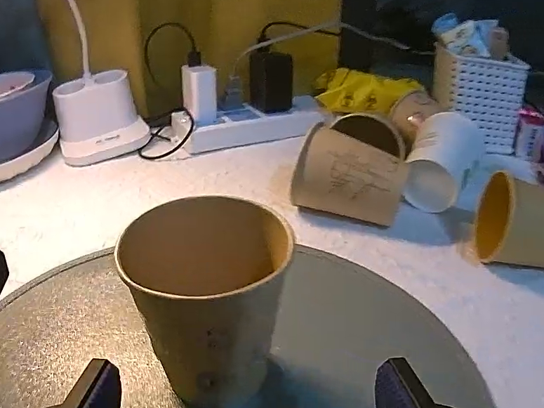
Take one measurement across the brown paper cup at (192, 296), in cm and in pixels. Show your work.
Physical size ≈ 9.3 cm
Edges: (171, 386), (218, 194)
Size in pixels = sqrt((218 - 171)^2 + (386 - 194)^2) = 198 px
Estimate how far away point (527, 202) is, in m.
0.251
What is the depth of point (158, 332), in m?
0.170
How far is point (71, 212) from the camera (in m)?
0.360
